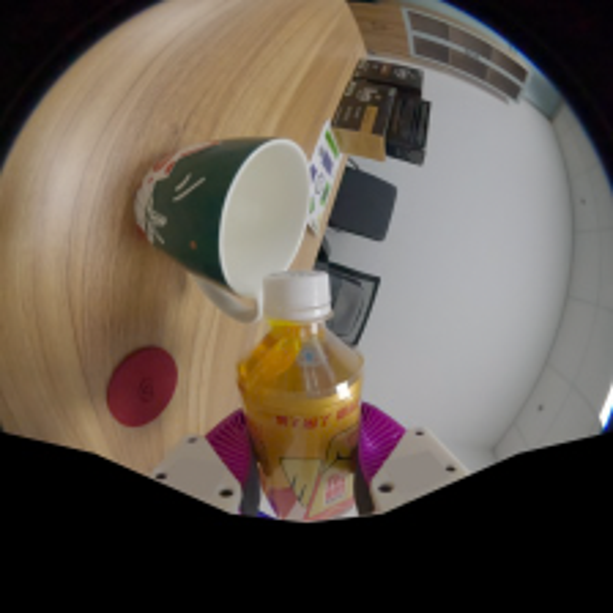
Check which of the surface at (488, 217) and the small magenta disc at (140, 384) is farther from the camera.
The surface at (488, 217).
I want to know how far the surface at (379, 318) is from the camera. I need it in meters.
1.586 m.
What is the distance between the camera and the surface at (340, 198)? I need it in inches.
47.7 in.
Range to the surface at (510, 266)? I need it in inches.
47.1 in.
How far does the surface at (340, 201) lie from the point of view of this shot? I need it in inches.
47.8 in.
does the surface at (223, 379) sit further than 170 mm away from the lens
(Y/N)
Y.
